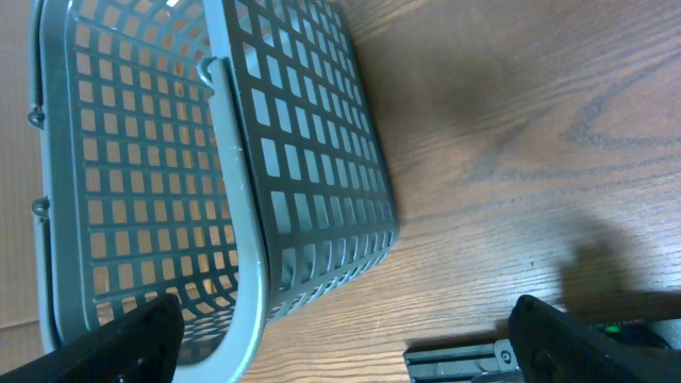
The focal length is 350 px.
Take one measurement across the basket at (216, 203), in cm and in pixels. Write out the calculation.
Physical size: about 31.2 cm
Opposite edges: (45, 190), (389, 190)
Apparent size = 389 - 45 = 344 px
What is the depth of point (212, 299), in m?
0.37
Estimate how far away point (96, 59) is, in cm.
33.7
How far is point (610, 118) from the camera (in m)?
0.31
